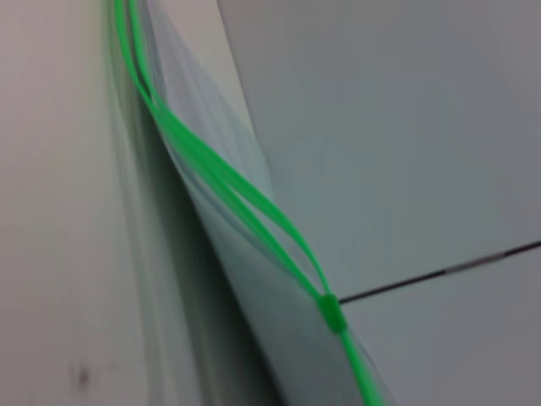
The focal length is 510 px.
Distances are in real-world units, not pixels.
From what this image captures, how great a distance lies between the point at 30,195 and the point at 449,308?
354mm

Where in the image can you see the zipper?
(228, 181)

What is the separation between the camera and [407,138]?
45.1cm

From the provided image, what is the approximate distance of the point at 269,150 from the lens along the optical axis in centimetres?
51.5

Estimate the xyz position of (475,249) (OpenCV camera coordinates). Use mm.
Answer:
(162, 37, 419)

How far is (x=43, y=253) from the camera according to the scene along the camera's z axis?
0.175 metres

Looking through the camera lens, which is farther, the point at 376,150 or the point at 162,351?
the point at 376,150

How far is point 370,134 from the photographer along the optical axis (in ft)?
1.528

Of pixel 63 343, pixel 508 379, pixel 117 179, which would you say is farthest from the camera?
pixel 508 379

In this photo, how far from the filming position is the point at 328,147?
1.589 feet

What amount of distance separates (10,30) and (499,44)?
37.1 cm

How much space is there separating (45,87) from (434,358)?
367mm

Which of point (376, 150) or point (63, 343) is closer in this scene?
point (63, 343)

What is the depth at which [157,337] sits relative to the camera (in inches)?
8.84

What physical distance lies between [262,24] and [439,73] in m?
0.190

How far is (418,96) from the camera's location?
0.450 meters

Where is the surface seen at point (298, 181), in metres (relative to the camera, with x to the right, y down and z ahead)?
(0.022, -0.022, 0.499)

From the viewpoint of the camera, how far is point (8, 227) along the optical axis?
16.4 cm
